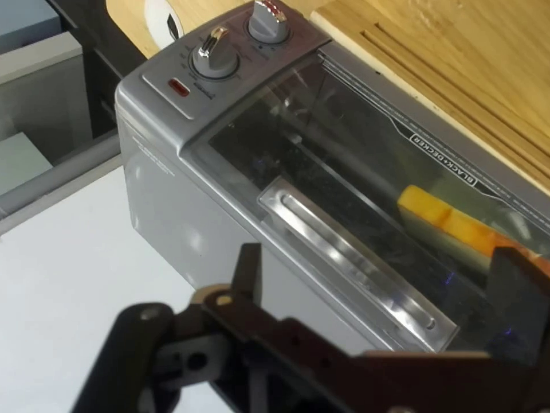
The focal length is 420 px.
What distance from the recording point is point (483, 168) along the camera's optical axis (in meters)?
0.327

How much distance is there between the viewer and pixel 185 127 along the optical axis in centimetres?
30.2

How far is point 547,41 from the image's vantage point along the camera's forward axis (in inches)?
12.62

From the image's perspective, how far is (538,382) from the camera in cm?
7.4

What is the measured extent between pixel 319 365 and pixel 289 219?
6.03 inches

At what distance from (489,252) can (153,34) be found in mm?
613

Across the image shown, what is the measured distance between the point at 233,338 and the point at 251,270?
34 millimetres

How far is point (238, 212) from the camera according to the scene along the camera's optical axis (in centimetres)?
29.3

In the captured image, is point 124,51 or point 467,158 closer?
point 467,158

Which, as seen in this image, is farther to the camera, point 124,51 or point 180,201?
point 124,51

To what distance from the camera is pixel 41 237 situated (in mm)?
604

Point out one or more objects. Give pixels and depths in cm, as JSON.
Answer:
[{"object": "bread", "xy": [452, 225], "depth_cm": 29.9}, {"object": "handle", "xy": [356, 264], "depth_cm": 22.3}]

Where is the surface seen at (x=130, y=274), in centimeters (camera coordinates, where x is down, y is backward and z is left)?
(9.4, -59.2, 19.8)

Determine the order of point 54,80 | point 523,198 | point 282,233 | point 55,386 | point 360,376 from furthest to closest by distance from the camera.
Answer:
point 54,80 → point 55,386 → point 523,198 → point 282,233 → point 360,376

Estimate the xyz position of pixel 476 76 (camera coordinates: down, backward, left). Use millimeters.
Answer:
(-118, -371, -183)

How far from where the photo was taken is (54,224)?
0.607 meters

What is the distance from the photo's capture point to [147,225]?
1.490 feet

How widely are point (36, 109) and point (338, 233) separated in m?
2.920
